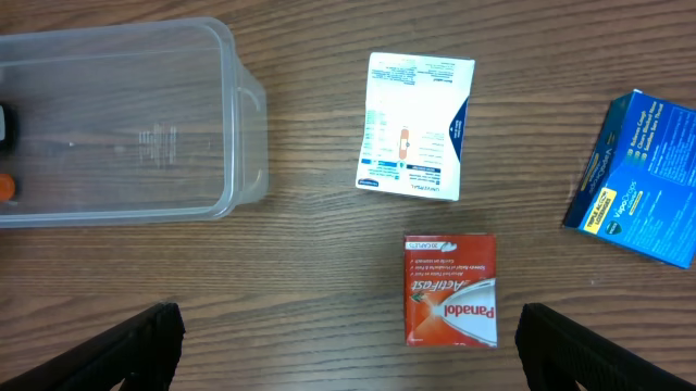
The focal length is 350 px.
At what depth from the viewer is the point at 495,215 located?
0.300 metres

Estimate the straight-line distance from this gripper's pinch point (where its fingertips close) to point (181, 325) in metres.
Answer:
0.045

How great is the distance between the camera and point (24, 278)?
1.166ft

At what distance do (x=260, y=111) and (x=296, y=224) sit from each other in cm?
10.5

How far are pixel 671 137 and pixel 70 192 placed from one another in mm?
522

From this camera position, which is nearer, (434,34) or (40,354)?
(434,34)

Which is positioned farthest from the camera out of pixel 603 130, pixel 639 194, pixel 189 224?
pixel 189 224

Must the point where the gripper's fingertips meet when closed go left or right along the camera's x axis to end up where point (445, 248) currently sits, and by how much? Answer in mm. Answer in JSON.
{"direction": "right", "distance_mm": 79}

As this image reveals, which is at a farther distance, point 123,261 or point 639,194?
point 123,261

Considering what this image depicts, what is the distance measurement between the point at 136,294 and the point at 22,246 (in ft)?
0.442

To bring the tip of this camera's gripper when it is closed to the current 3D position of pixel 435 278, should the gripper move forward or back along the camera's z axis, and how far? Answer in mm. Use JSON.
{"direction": "forward", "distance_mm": 180}

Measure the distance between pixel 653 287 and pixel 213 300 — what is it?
1.238ft

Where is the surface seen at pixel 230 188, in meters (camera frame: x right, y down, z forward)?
(-0.074, -0.004, 0.227)

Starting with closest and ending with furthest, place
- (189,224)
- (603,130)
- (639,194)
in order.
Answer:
(639,194) < (603,130) < (189,224)

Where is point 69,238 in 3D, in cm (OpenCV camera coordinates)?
(-27.6, 4.4, 34.9)

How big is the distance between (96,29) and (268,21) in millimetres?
138

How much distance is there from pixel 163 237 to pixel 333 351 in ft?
0.632

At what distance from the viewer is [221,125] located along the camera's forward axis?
1.087 ft

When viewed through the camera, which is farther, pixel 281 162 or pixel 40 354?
pixel 40 354

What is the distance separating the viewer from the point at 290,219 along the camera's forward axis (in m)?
0.322

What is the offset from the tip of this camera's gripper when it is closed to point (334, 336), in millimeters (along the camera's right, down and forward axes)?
(-9, 93, 221)

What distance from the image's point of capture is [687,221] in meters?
0.253

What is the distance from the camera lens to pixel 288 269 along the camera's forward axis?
322 millimetres

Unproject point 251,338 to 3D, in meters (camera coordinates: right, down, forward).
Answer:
(-0.086, 0.134, 0.326)

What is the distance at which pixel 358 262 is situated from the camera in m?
0.314

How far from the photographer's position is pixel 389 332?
0.310 metres

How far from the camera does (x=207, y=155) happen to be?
332mm
